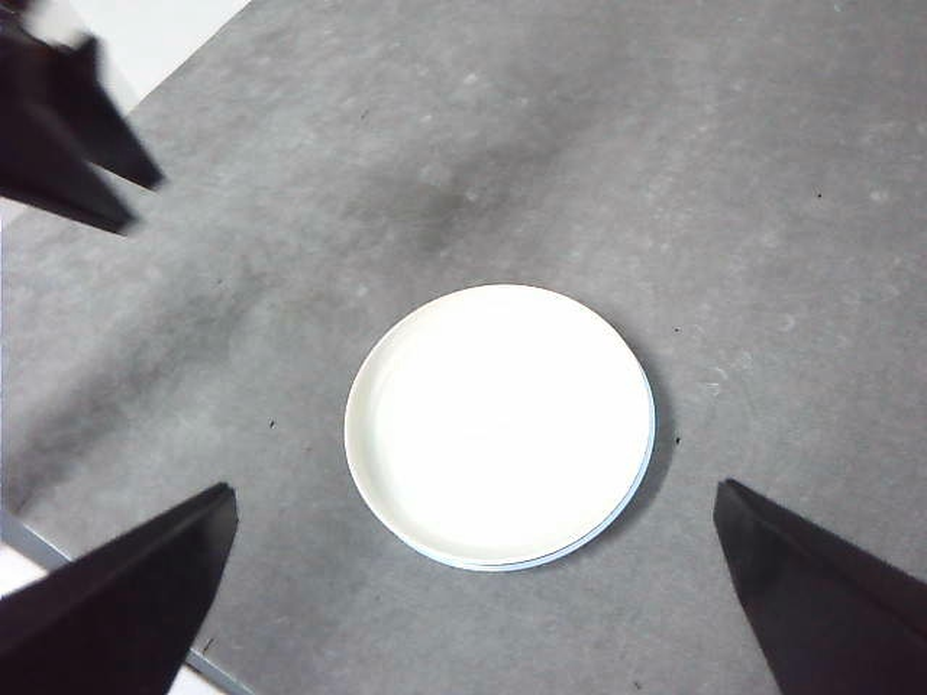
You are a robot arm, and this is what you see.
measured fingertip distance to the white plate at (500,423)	33.0cm
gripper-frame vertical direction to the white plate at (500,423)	down
